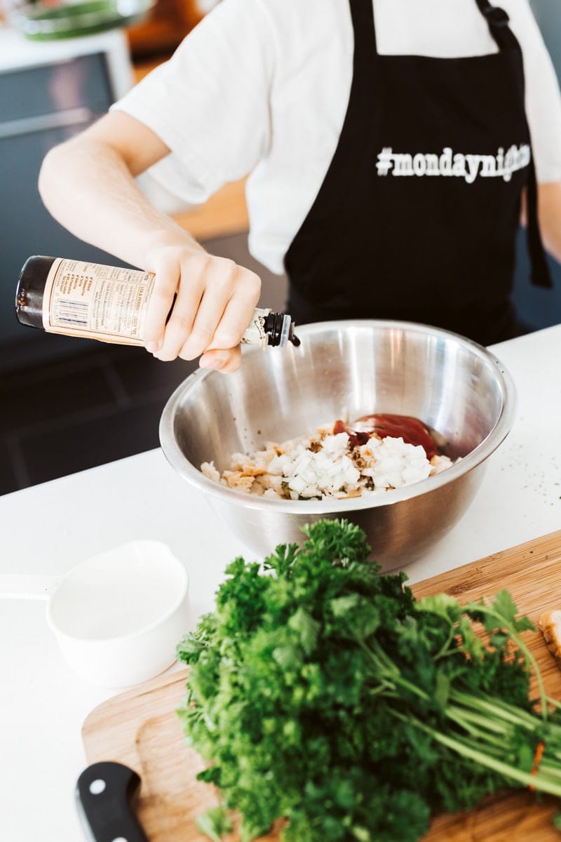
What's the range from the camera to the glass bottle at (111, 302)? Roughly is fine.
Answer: about 76 centimetres
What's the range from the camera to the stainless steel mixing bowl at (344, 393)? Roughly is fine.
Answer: about 99 centimetres
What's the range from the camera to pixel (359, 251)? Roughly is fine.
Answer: about 112 centimetres
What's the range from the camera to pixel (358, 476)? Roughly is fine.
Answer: about 83 centimetres
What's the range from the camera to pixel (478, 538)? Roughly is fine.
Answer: about 86 centimetres
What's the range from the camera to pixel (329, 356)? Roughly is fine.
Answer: about 98 centimetres
